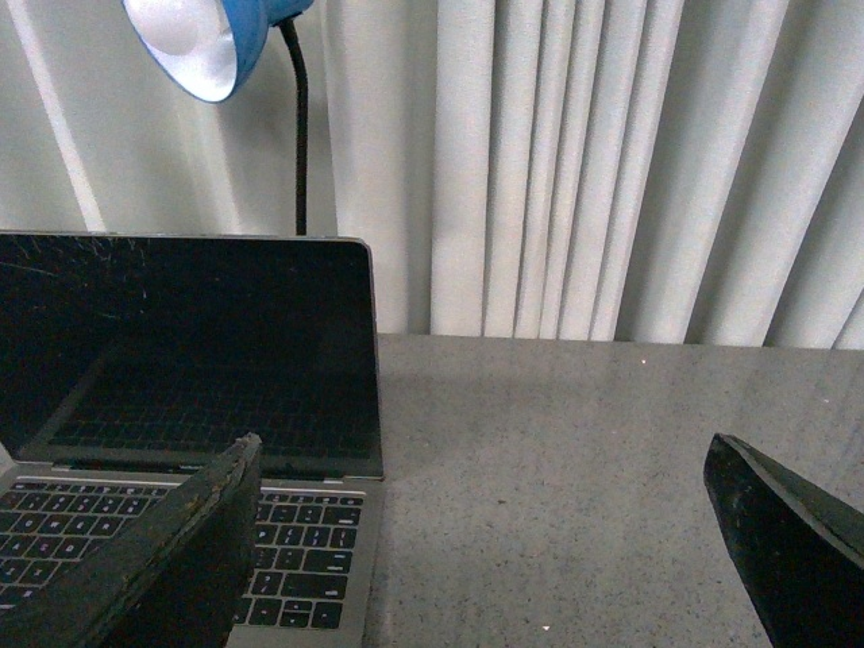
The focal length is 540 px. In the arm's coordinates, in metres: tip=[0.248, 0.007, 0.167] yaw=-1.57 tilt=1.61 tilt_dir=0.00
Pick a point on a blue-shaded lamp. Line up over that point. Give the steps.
Blue-shaded lamp: at (222, 41)
Spot straight below the gripper: below the image
Error right in the image ≈ -0.148 m
Error up in the image ≈ 0.324 m
Image right, in the arm's axes = (cos(yaw), sin(yaw)) = (cos(-1.57), sin(-1.57)) = (0.001, -1.000)
Image up, in the arm's axes = (-sin(yaw), cos(yaw)) = (1.000, 0.001)
Move = error right × image right + error up × image up = -0.148 × (0.001, -1.000) + 0.324 × (1.000, 0.001) = (0.324, 0.148) m
Target = tip + move = (0.248, 0.007) + (0.324, 0.148) = (0.572, 0.155) m
Distance to move = √(0.324² + 0.148²) = 0.356 m
Already lined up (within 0.02 m)? 0.356 ≥ 0.02, so no
